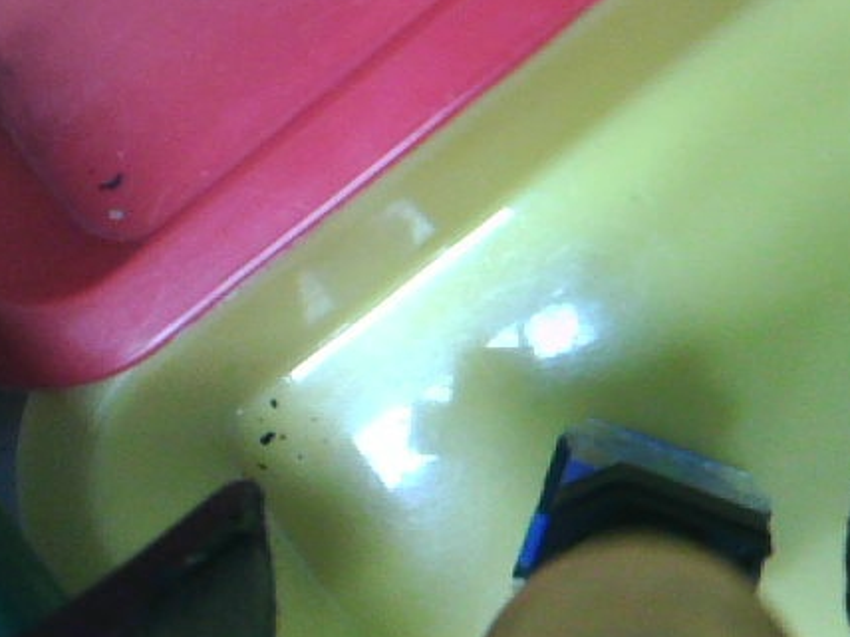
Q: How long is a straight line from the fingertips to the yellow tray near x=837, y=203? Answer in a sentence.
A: Measured from the fingertips, the yellow tray near x=837, y=203 is 88 millimetres away.
